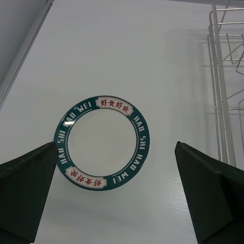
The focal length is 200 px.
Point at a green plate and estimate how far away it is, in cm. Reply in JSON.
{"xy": [102, 152], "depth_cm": 37.6}
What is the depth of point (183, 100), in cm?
40.1
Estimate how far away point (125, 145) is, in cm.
37.6
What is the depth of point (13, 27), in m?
0.516
